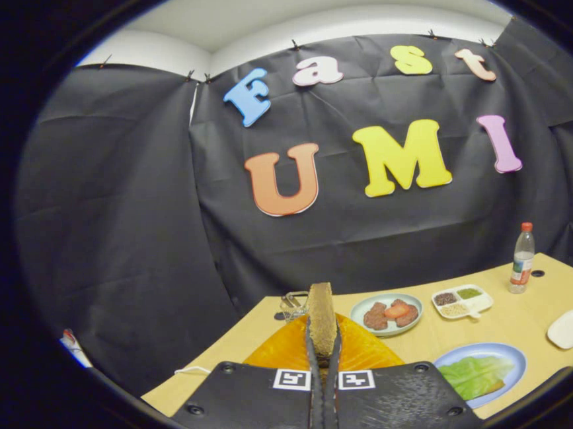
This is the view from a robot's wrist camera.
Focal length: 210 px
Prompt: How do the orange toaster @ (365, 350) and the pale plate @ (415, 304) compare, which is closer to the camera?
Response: orange toaster

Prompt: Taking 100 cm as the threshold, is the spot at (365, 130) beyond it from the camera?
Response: No

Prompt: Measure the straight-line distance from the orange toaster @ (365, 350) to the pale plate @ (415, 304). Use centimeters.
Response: 53.3

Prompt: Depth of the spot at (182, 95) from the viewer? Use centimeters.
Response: 84.4

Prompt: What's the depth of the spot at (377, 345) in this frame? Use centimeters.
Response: 8.2

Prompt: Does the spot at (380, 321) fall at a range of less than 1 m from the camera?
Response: Yes

